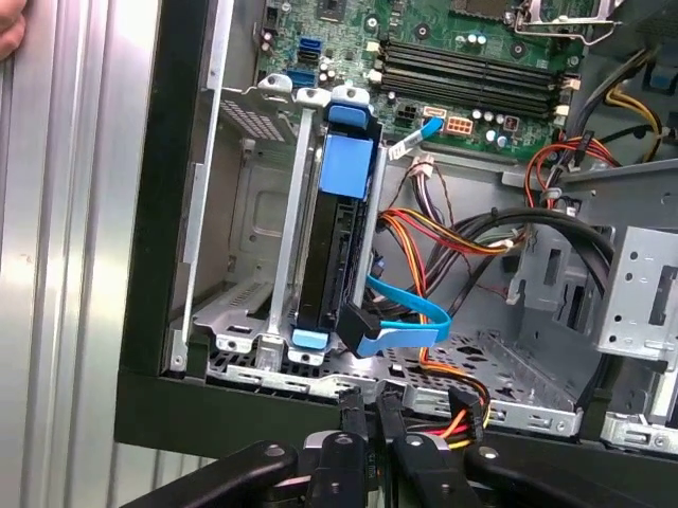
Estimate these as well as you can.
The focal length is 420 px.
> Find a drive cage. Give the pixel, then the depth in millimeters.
column 291, row 212, 198 millimetres
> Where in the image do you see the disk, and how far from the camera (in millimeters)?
column 336, row 249, 201 millimetres
